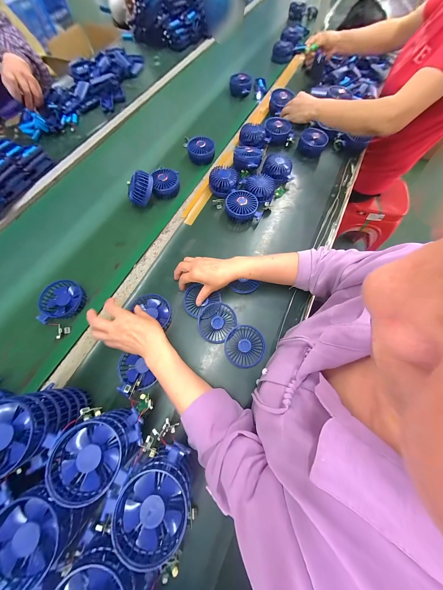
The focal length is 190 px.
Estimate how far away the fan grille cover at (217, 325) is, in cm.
45.0
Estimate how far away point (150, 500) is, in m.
0.24
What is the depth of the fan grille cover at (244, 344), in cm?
43.3
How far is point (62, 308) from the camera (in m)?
0.44
